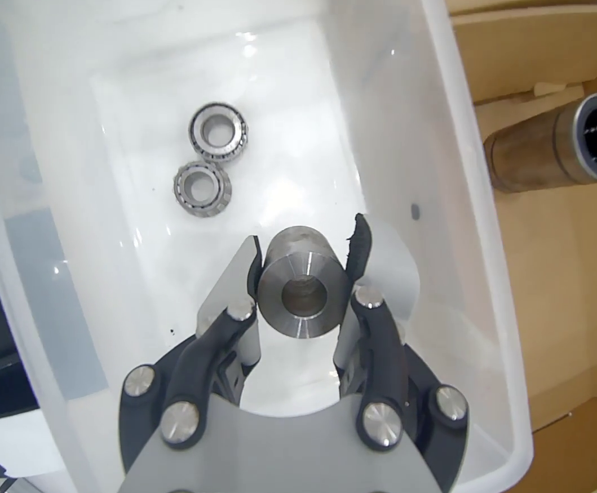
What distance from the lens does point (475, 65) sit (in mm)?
155

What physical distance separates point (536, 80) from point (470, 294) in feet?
0.600

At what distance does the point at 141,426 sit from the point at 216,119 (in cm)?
16.9

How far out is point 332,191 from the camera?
0.638 ft

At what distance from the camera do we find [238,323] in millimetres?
84

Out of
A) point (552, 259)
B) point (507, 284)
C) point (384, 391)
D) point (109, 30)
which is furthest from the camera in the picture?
point (552, 259)

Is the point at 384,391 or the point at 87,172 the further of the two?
the point at 87,172

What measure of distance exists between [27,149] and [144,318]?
5.66 inches

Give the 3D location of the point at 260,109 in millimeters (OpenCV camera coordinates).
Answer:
(-27, -97, 186)

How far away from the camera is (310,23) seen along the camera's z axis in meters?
0.180

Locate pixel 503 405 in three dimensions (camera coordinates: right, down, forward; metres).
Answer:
(0.096, 0.075, 0.121)

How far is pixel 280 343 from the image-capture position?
20.3cm

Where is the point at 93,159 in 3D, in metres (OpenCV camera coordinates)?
(-0.143, -0.060, 0.178)

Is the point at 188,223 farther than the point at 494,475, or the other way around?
the point at 188,223

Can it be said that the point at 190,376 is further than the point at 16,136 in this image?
No

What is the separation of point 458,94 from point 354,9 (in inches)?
3.54

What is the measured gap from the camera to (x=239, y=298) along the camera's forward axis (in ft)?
0.303

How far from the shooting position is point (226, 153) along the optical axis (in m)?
0.173

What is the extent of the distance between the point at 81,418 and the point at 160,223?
11.9 cm

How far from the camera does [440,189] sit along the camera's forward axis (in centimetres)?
12.3

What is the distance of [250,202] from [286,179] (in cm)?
3.1

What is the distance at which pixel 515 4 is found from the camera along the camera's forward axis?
0.422ft

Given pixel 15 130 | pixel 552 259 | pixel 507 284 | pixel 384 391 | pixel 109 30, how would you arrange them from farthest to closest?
pixel 552 259
pixel 15 130
pixel 109 30
pixel 507 284
pixel 384 391
